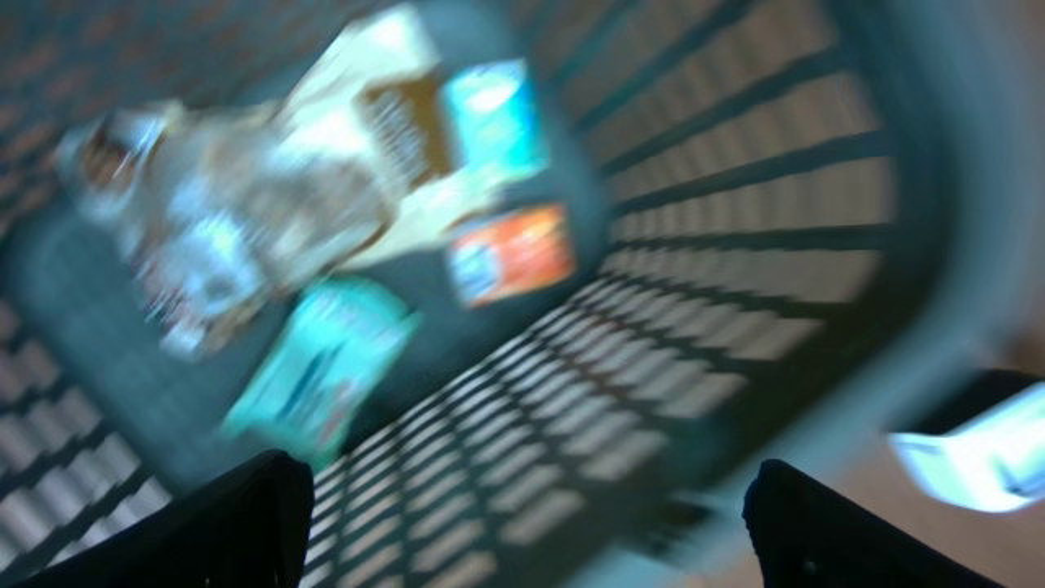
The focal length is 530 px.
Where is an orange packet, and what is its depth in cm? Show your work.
Position in the image: (510, 253)
Endpoints: (451, 271), (569, 238)
Apparent size = √((569 − 451)² + (271 − 238)²) = 123 px
True size ≈ 8.7 cm
Distance = focal length × true size ÷ apparent size = 530 × 8.7 ÷ 123 = 37.5 cm
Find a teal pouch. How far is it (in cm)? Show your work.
Position in the image: (350, 329)
Endpoints: (278, 343), (364, 396)
Apparent size = √((364 − 278)² + (396 − 343)²) = 101 px
True size ≈ 6.2 cm
Distance = focal length × true size ÷ apparent size = 530 × 6.2 ÷ 101 = 32.5 cm
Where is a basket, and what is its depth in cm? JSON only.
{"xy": [578, 407], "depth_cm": 24.1}
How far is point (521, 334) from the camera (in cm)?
37.5
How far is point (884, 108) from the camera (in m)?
0.185
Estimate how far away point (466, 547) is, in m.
0.194
